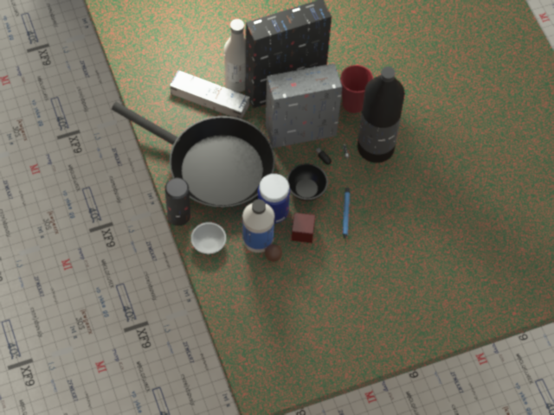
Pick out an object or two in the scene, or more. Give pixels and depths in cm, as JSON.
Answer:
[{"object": "bottle", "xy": [258, 226], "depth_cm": 312.9}, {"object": "can", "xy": [177, 201], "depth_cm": 315.2}]

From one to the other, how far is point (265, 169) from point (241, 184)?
67 mm

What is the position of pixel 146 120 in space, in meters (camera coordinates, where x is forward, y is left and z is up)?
(3.317, 0.300, 0.200)

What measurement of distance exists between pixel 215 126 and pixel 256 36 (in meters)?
0.281

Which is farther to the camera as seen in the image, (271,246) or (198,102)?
(198,102)

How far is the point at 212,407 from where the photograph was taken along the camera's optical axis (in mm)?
4042

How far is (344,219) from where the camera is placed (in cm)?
326.2

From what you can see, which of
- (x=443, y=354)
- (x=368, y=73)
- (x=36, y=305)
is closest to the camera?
(x=443, y=354)

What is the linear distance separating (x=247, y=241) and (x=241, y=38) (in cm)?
46.5

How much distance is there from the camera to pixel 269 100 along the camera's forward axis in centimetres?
324.1

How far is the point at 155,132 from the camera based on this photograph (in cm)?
331.4

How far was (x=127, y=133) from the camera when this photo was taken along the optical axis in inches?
175.71

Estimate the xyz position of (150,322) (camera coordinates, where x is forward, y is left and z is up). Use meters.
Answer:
(4.162, 0.366, -0.331)

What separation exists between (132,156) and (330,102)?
131.2 cm

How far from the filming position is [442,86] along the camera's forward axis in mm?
3452

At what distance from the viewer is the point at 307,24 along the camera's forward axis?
125.64 inches

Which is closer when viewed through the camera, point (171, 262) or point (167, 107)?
point (167, 107)

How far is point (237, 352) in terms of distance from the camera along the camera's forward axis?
3.112m
